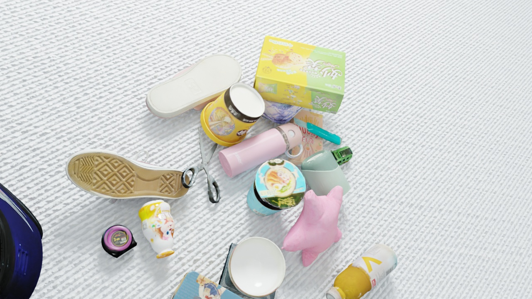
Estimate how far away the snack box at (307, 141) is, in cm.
97.9
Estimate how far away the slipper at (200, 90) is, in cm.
92.1
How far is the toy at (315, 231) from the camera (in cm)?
81.5
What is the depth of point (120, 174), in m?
0.719
